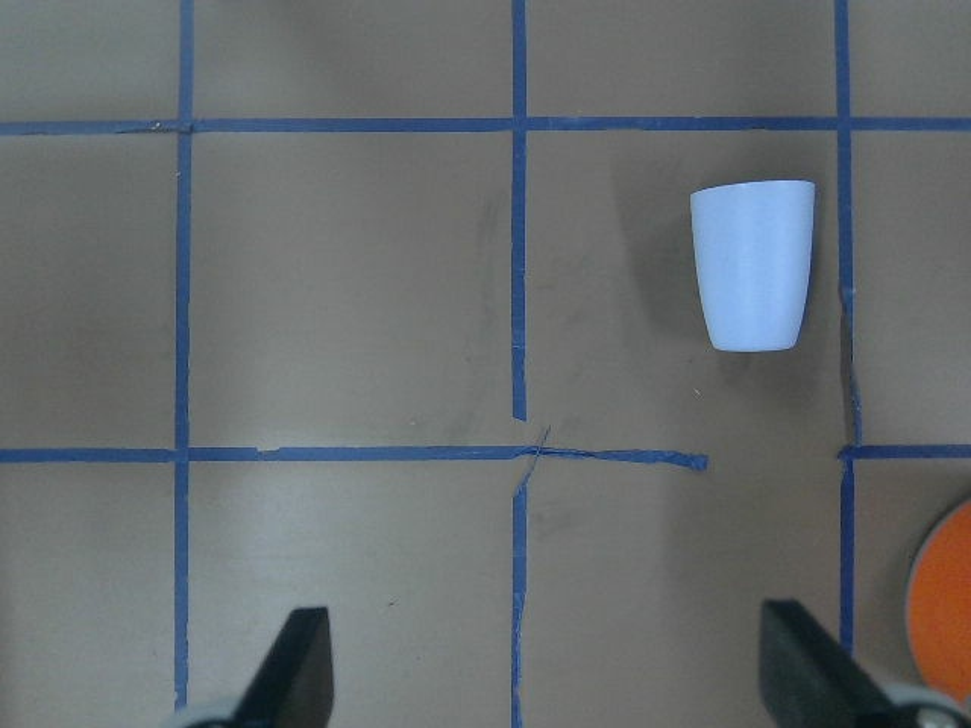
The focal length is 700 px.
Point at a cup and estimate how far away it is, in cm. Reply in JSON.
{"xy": [751, 264], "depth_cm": 45.1}
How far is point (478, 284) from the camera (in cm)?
51.3
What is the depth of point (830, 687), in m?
0.115
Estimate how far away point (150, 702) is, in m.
0.513
